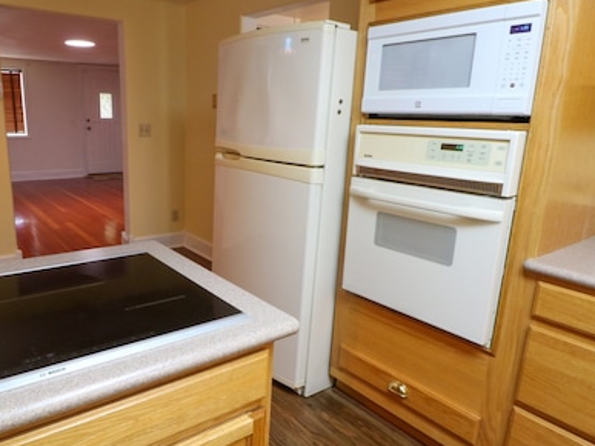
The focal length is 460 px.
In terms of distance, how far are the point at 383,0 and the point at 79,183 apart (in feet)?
22.5

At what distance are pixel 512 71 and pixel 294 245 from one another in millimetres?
1016

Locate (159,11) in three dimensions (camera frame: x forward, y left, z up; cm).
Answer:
(390, 121, 183)

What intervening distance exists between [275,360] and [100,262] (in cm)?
123

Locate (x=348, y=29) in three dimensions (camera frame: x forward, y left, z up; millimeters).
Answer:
(1921, -188, 770)

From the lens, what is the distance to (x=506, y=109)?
1.56 m

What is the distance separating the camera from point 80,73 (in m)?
7.73

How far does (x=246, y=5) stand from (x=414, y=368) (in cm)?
279

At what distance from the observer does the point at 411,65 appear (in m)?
1.79

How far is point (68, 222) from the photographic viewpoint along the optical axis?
4.94 m

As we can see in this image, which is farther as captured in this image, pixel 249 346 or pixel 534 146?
pixel 534 146

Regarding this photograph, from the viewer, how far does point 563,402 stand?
1556mm

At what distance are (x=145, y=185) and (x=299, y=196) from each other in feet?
8.31

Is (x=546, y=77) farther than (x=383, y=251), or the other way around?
(x=383, y=251)

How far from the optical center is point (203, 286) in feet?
3.68

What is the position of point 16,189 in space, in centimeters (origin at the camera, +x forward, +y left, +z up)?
(665, 442, 52)

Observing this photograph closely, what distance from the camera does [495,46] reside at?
1.57m

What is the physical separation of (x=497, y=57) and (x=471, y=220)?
1.69ft

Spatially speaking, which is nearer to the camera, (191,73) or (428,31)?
(428,31)

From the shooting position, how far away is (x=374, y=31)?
188cm

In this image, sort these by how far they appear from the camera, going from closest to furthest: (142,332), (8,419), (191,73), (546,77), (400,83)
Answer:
(8,419)
(142,332)
(546,77)
(400,83)
(191,73)

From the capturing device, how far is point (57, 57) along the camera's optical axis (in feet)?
23.3

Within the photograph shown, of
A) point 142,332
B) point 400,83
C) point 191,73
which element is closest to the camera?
point 142,332
